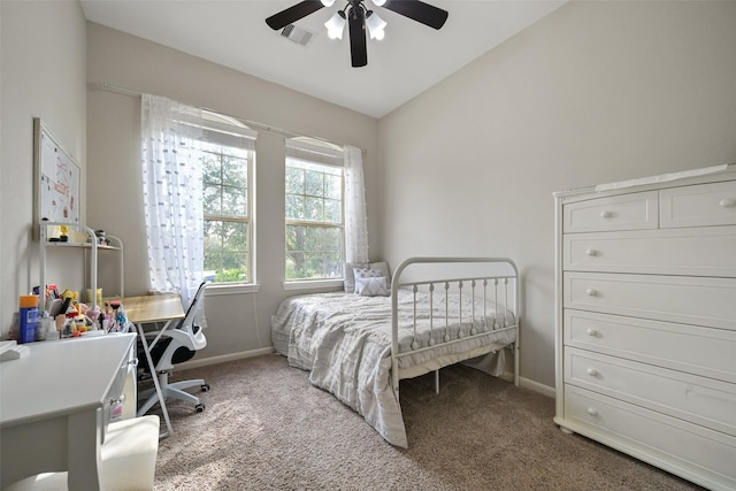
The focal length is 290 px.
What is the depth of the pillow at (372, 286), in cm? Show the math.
Edge pixels: (355, 286), (388, 286)
True size ≈ 36.3 cm
Apparent size = 388 − 355 = 33 px
Distance from the camera = focal length × true size ÷ apparent size = 290 × 36.3 ÷ 33 = 319.0 cm
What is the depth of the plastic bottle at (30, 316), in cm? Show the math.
Edge pixels: (29, 294), (28, 342)
True size ≈ 18.0 cm
Apparent size = √((29 − 28)² + (342 − 294)²) = 48 px
Distance from the camera = focal length × true size ÷ apparent size = 290 × 18.0 ÷ 48 = 108.8 cm
